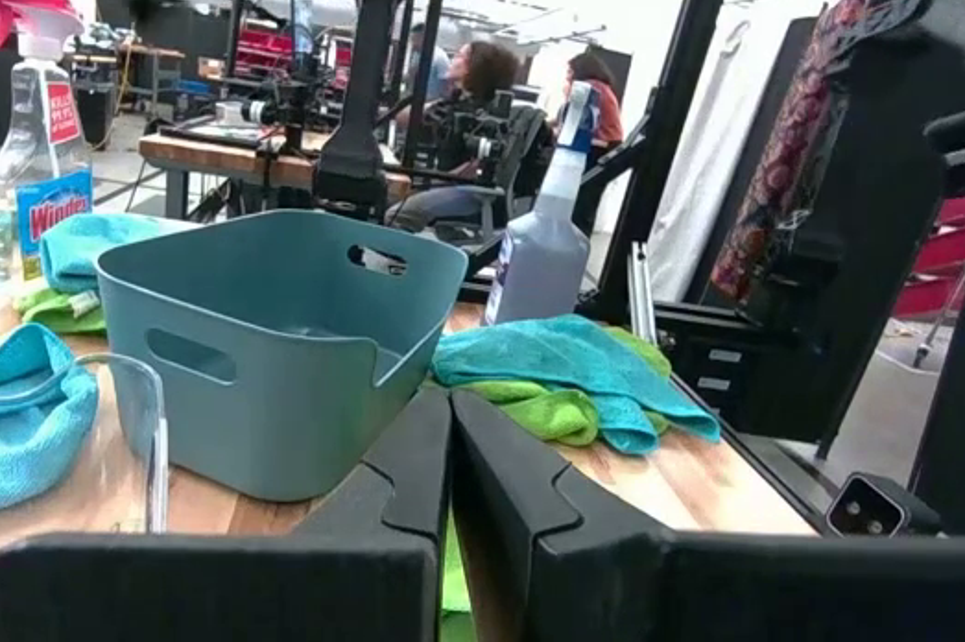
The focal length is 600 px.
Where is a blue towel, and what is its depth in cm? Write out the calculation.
Position in the image: (561, 353)
Edges: (461, 332), (719, 428)
Span in the image = sqrt((719 - 461)**2 + (428 - 332)**2) = 275 px
Physical span ~ 24.5 cm
Distance from the camera = focal length * physical span / span in the image = 600 * 24.5 / 275 = 53.5 cm
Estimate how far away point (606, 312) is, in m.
0.819
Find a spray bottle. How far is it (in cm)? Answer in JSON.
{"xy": [39, 172], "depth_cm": 54.4}
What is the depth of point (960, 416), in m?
1.962
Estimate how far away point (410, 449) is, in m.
0.078
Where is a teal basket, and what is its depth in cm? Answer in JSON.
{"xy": [314, 373], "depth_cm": 33.1}
